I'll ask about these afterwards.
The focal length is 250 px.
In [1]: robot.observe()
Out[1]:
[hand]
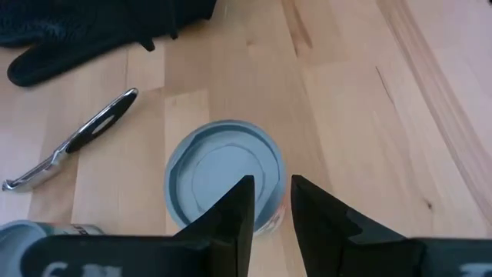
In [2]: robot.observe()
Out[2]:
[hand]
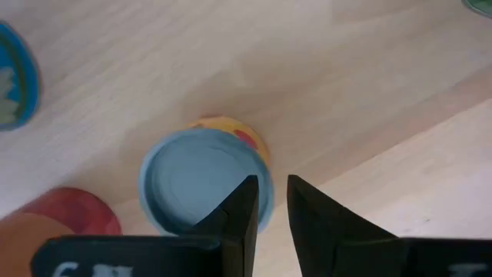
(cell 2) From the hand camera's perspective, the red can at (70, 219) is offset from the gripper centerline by 0.031 metres down.
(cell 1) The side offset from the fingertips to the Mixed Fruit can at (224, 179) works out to 0.023 metres left.
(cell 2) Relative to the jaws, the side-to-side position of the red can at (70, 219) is 0.107 metres left.
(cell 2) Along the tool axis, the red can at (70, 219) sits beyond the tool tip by 0.015 metres.
